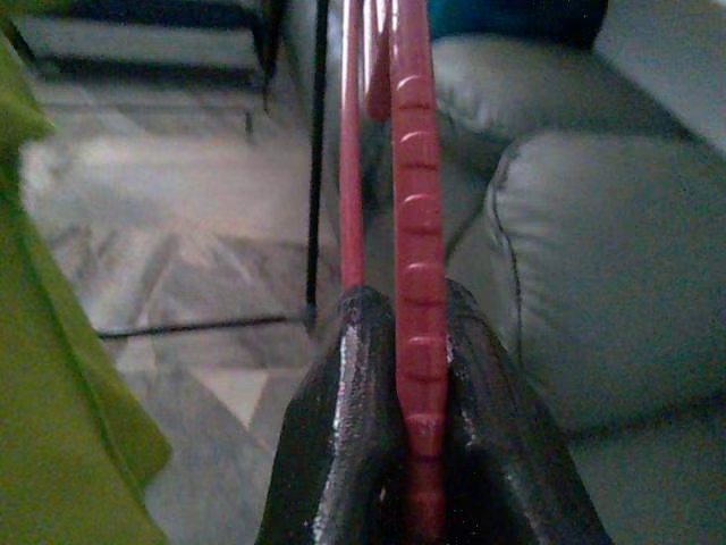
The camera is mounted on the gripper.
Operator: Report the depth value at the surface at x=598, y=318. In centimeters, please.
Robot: 30.1 cm
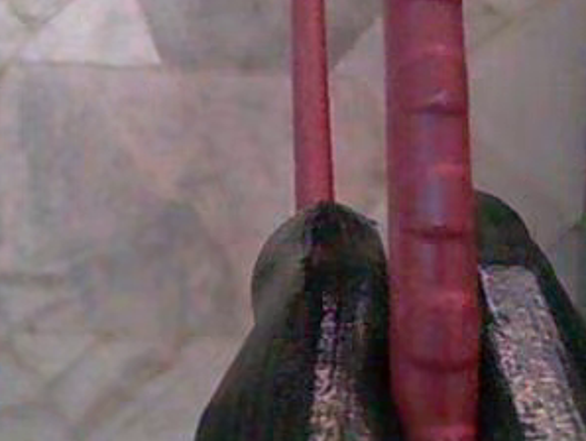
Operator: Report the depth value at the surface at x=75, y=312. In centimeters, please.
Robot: 77.7 cm
